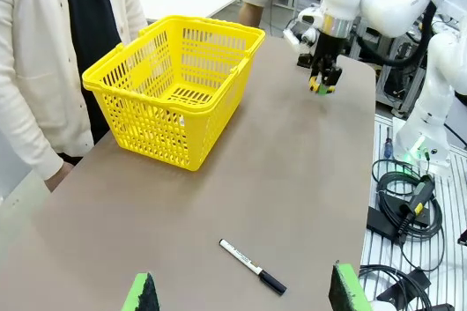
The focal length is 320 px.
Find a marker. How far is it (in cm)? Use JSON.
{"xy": [265, 277], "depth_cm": 49.2}
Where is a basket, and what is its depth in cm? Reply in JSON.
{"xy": [167, 89], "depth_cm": 79.6}
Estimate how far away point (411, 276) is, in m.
0.65
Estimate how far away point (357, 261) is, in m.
0.53
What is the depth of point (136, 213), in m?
0.56
